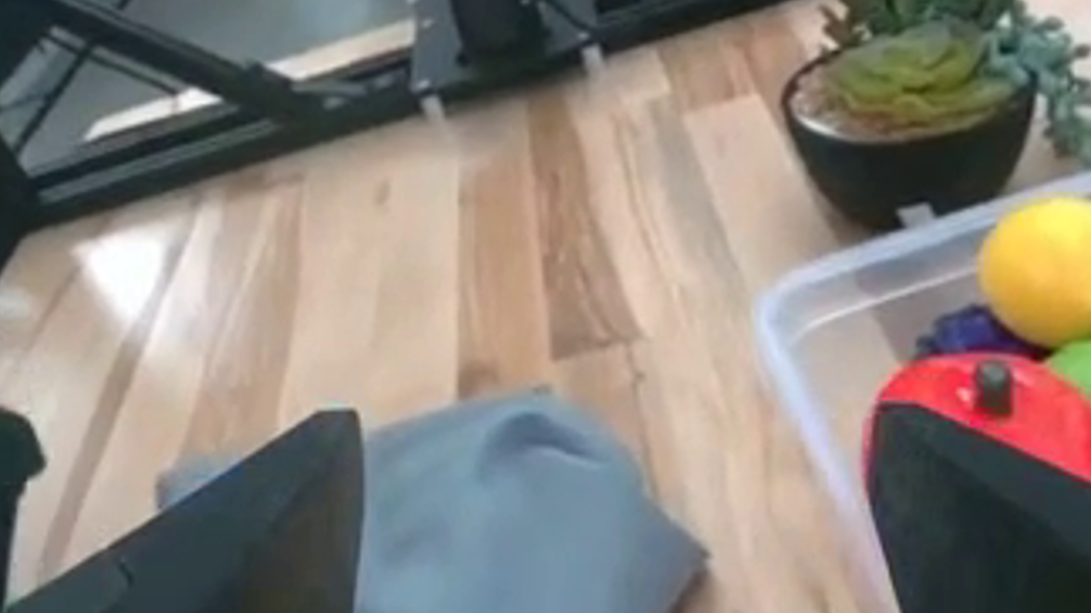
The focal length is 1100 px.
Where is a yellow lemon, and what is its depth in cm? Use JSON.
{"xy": [1062, 264], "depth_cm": 30.1}
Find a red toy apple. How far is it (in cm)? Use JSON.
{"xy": [995, 392], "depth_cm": 24.3}
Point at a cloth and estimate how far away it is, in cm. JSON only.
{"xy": [530, 567], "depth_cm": 32.2}
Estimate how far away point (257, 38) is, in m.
3.208
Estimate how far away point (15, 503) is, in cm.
37.2
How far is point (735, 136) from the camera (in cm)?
57.6
